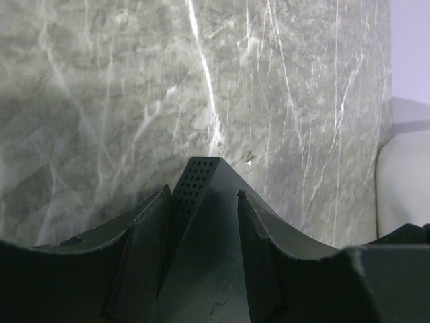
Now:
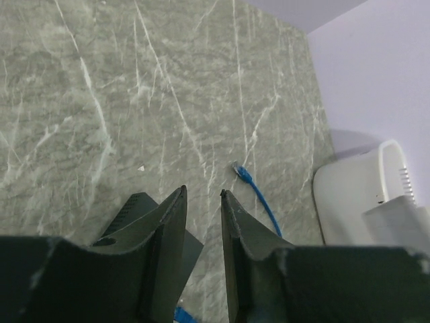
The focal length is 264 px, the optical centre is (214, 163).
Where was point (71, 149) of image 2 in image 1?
[176, 140]
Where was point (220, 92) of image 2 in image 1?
[320, 49]
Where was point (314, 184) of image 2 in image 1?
[379, 163]
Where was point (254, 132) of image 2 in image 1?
[342, 104]
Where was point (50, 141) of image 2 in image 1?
[150, 130]
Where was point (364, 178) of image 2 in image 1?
out of view
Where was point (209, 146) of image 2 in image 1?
[307, 124]
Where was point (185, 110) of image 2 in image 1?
[290, 74]
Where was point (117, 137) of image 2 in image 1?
[225, 118]
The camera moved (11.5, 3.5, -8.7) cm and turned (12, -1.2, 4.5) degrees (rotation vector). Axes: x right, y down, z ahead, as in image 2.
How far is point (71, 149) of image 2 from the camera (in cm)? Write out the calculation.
In image 1: (176, 140)
Lens distortion: small
Without the rotation = (176, 140) rotated by (-12, 1.2, -4.5) degrees = (182, 198)
Shift in x = 182 - 71 = 111 px
Pixels from centre = 182 - 214 = -32 px
Depth = (focal length × move right - pixels from centre × move ahead) / shift = (264 × 11.5 - (-32) × (-8.7)) / 111 = (3036 - 278.4) / 111 = 2757.6 / 111 = 24.8 cm
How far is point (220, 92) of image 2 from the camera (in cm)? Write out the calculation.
In image 1: (320, 49)
Lens distortion: small
Without the rotation = (320, 49) rotated by (-12, 1.2, -4.5) degrees = (312, 102)
Shift in x = 312 - 220 = 92 px
Pixels from centre = 312 - 214 = 98 px
Depth = (focal length × move right - pixels from centre × move ahead) / shift = (264 × 11.5 - 98 × (-8.7)) / 92 = (3036 - (-852.6)) / 92 = 3888.6 / 92 = 42.3 cm
